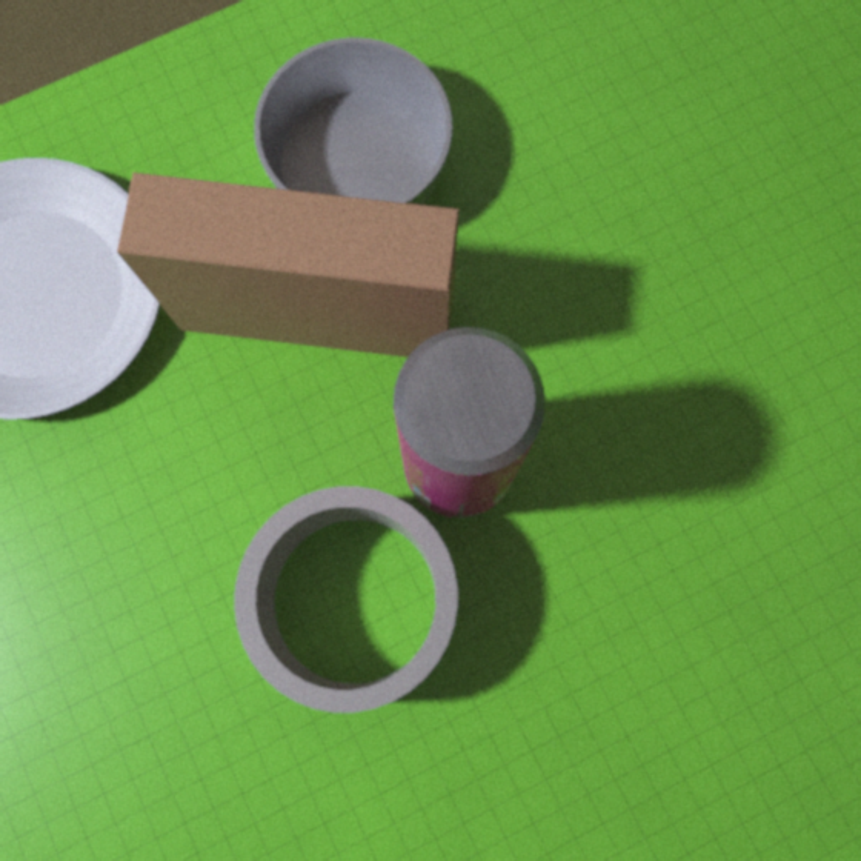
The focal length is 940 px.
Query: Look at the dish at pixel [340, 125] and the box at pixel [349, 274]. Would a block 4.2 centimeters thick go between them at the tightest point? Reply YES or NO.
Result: NO.
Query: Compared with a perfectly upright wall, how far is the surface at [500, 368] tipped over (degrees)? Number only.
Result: 90
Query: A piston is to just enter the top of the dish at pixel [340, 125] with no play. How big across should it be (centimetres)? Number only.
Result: 9.0
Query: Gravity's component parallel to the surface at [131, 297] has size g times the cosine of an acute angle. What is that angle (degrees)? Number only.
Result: 61
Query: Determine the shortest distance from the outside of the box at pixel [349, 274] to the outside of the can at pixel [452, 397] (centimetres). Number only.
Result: 2.5
